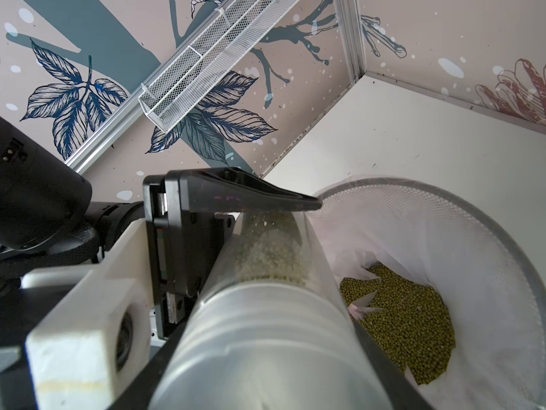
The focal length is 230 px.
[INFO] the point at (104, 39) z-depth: 16 in
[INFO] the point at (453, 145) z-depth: 20 in
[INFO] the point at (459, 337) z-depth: 13 in
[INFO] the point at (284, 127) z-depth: 29 in
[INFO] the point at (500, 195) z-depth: 17 in
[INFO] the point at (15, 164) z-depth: 5 in
